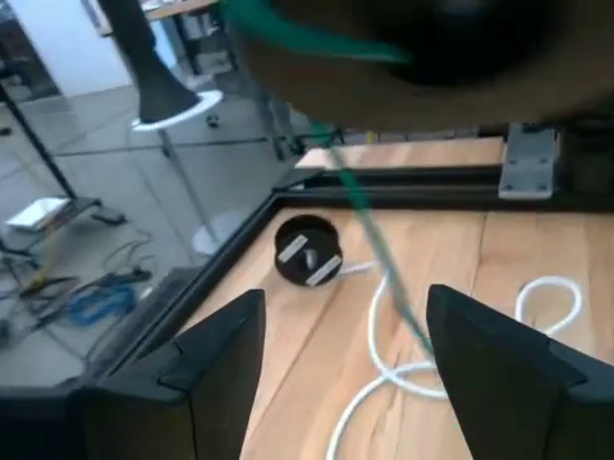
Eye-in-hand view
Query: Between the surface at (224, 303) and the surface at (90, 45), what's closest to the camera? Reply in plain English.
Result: The surface at (224, 303), by the look of it.
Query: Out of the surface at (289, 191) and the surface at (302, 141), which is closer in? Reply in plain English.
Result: The surface at (289, 191) is closer.
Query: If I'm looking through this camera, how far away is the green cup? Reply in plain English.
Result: This image doesn't seem to have a green cup in it.
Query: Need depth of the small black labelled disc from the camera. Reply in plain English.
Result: 40.4 cm.
